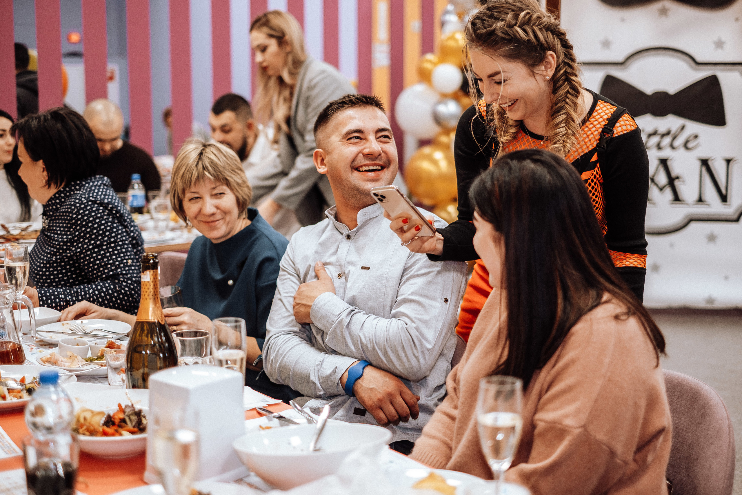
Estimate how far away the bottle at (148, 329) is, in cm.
191.4
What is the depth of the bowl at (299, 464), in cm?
165.8
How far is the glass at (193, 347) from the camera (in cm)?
226.1
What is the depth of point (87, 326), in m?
2.583
